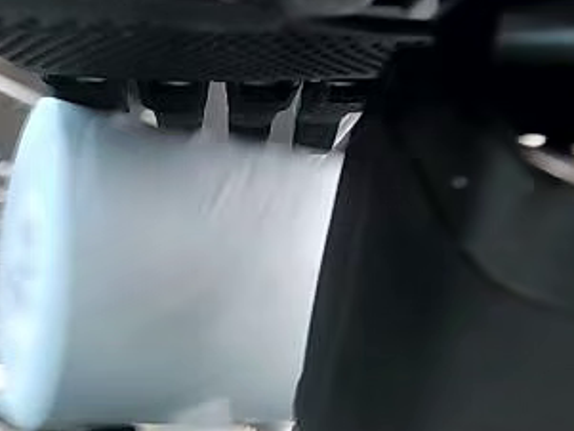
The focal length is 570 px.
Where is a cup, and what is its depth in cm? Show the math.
Location: (161, 283)
Opposite edges: (128, 425), (181, 136)
Apparent size = √((181 − 128)² + (425 − 136)²) = 294 px
Real size ≈ 5.8 cm
Depth = focal length × real size / apparent size = 570 × 5.8 / 294 = 11.2 cm
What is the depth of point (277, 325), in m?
0.111
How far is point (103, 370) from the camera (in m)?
0.111
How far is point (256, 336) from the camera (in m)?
0.110
